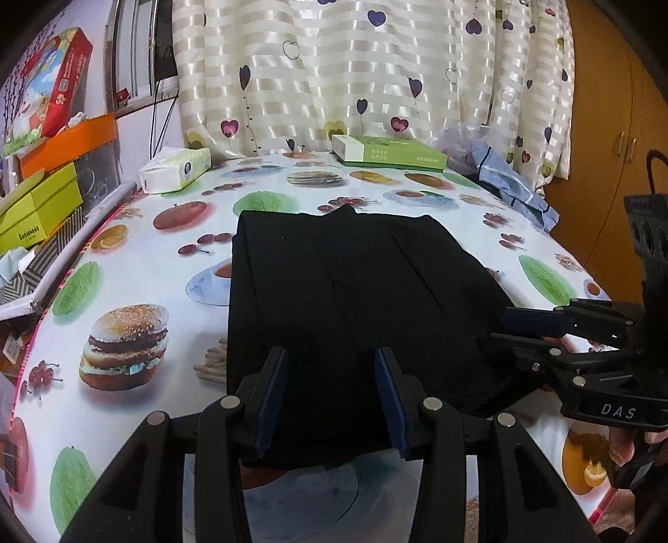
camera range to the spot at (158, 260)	22.4 cm
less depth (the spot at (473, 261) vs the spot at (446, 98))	the spot at (473, 261)
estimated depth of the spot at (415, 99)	54.7 cm
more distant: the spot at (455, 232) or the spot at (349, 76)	the spot at (349, 76)
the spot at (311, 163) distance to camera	48.6 cm
